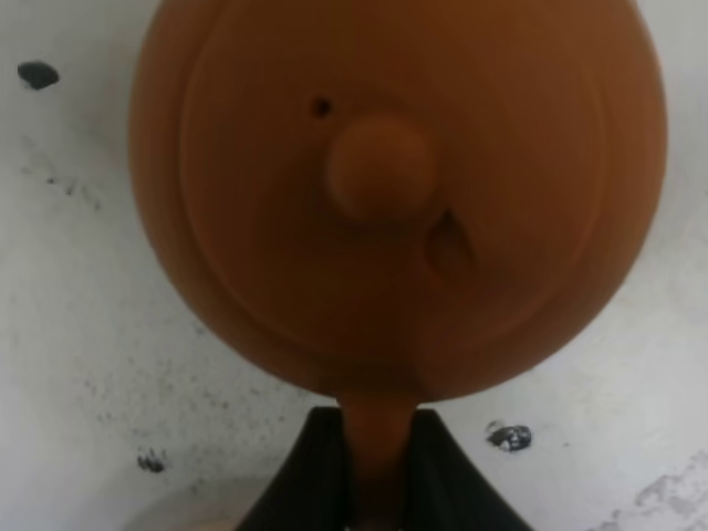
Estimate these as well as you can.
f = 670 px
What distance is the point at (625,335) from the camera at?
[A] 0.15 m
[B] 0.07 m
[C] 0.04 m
[A] 0.15 m
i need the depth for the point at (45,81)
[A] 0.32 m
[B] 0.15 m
[B] 0.15 m
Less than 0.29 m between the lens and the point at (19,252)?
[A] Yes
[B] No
[A] Yes
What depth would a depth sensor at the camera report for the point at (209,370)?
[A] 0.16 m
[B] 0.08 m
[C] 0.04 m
[A] 0.16 m
